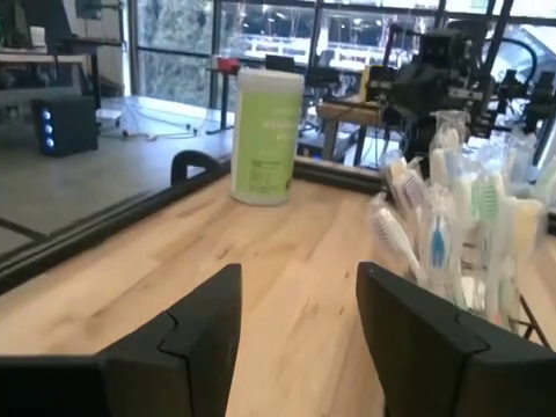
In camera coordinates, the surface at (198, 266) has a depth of 448 millimetres.
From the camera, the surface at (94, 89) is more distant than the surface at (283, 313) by 3650 millimetres.
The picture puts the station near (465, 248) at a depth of 232 millimetres.
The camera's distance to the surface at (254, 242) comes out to 520 millimetres.
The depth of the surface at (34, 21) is 3321 millimetres.
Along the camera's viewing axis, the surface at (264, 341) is 345 millimetres out.
